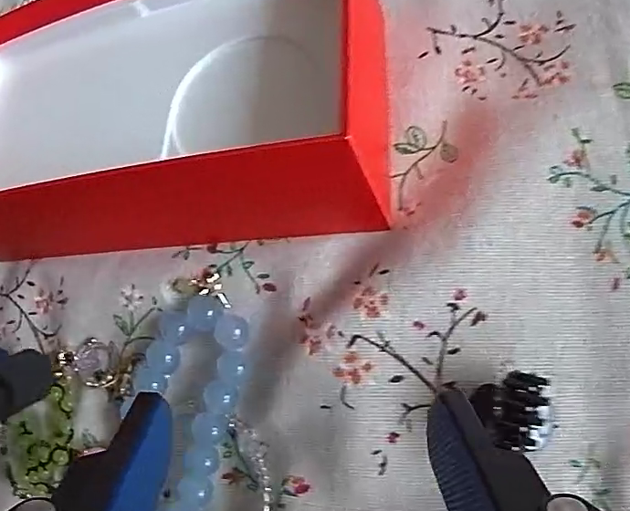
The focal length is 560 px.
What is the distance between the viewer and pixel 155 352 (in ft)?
0.621

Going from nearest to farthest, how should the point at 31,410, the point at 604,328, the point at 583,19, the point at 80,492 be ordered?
the point at 80,492 < the point at 604,328 < the point at 583,19 < the point at 31,410

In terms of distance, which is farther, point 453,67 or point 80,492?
point 453,67

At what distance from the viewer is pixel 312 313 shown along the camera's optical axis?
0.175 meters

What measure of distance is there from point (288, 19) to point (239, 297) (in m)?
0.093

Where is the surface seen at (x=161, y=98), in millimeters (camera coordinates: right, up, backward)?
(-52, 53, -181)

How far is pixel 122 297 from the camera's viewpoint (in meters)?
0.200

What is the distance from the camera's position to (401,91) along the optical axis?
0.193 metres

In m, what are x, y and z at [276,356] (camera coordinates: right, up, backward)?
(-0.012, -0.032, -0.175)

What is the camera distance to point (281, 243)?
187 mm

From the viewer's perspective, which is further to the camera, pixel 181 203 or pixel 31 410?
pixel 31 410

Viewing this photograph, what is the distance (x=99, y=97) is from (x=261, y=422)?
0.421ft

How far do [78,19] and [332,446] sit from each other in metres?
0.188

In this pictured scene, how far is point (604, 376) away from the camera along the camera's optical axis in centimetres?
14.4

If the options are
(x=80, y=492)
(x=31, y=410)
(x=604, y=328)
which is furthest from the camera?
(x=31, y=410)

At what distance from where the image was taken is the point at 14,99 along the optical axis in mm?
208

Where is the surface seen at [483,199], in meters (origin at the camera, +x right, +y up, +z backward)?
(0.051, 0.017, -0.165)

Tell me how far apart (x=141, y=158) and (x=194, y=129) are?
0.78 inches

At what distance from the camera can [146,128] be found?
0.587ft

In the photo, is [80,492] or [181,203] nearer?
[80,492]

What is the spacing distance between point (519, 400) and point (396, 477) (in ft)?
0.139

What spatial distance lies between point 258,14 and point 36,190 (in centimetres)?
9.1

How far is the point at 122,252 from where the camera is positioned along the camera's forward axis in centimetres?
20.5
